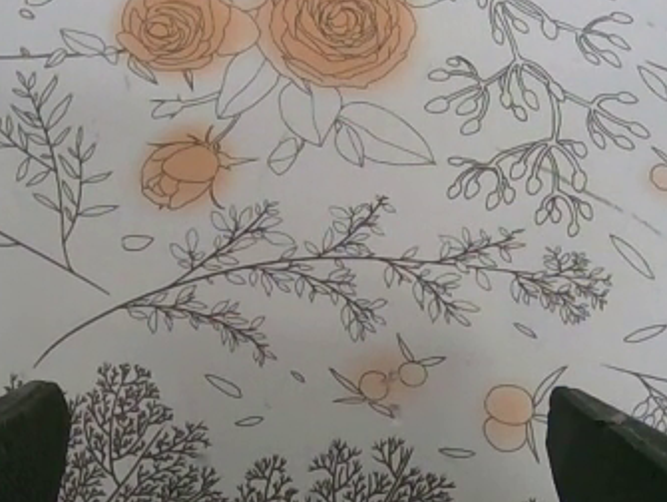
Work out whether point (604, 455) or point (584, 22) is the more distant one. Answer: point (584, 22)
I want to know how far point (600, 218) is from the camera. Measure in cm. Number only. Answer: 19.1
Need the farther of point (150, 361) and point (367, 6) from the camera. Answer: point (367, 6)
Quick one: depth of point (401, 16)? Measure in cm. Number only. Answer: 20.4
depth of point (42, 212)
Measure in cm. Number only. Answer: 17.9
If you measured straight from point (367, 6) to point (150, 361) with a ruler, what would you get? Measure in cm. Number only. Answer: 10.5
